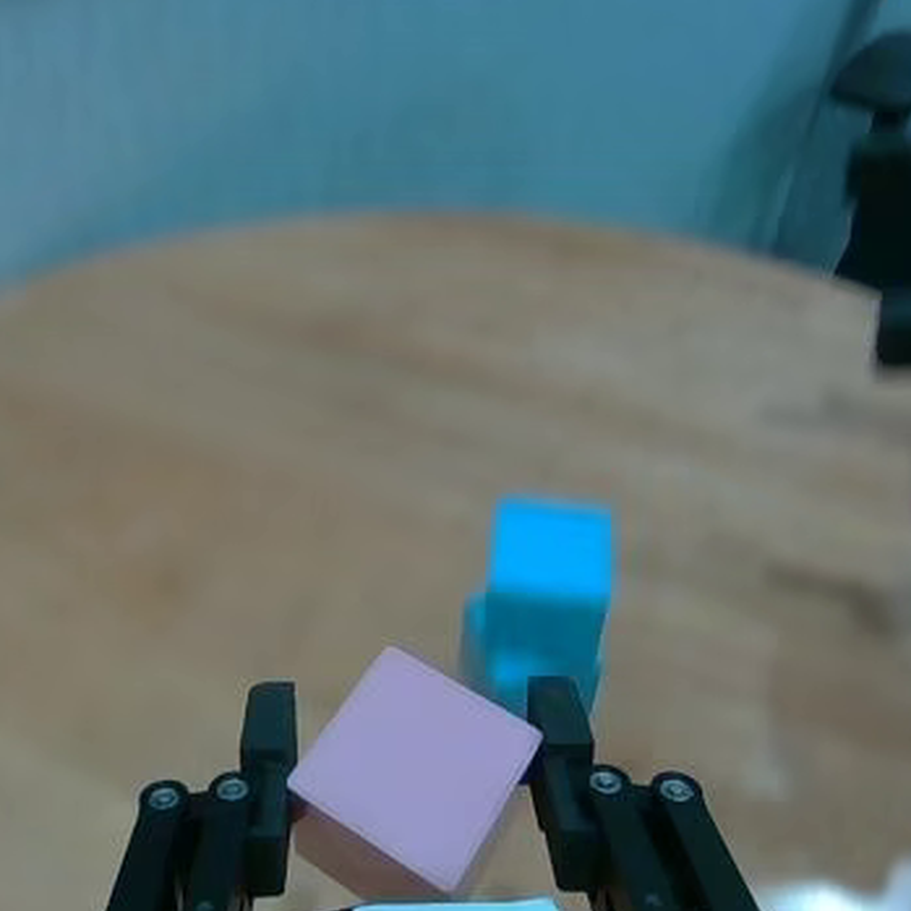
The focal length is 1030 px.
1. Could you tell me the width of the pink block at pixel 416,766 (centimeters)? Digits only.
3.0
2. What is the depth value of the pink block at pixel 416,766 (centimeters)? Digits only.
15.7
